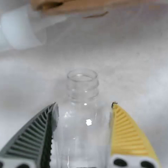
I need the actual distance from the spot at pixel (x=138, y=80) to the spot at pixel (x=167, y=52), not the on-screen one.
3.1cm.

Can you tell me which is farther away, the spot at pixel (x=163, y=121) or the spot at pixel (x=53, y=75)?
The spot at pixel (x=163, y=121).

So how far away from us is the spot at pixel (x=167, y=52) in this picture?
13.3cm.

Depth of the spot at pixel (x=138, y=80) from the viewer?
14.0cm.

